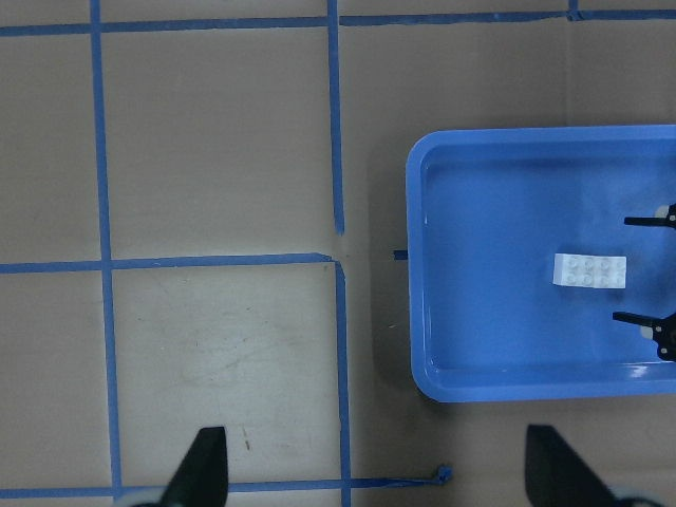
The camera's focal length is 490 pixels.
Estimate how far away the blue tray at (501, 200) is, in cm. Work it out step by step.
Actual span ~ 26.2 cm
Edges: (540, 129), (548, 397)
Apparent span = sqrt((548 - 540)**2 + (397 - 129)**2) = 268 px
Distance from the camera = focal length * actual span / apparent span = 490 * 26.2 / 268 = 47.9 cm
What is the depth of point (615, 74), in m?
0.50
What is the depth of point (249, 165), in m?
0.50
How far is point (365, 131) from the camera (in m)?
0.50
